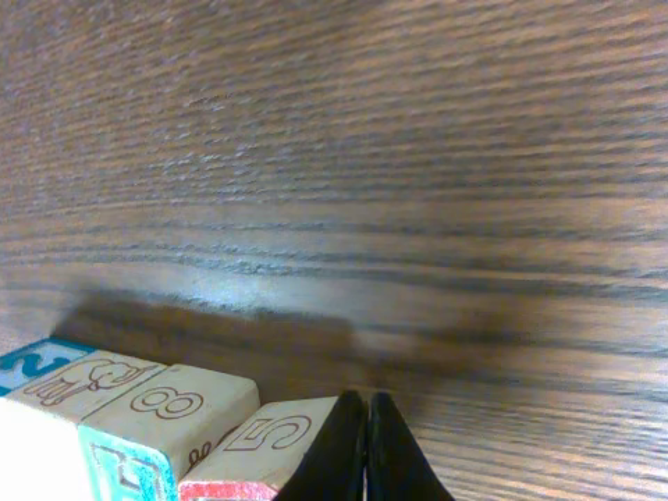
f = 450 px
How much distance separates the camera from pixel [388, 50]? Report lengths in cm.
8.8 centimeters
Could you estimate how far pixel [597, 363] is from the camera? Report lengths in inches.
3.2 inches
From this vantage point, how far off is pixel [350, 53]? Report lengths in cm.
9.2 centimeters
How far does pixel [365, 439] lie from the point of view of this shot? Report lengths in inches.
3.3 inches
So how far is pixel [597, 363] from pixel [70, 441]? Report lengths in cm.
12.1 centimeters
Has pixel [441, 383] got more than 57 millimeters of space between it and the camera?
yes
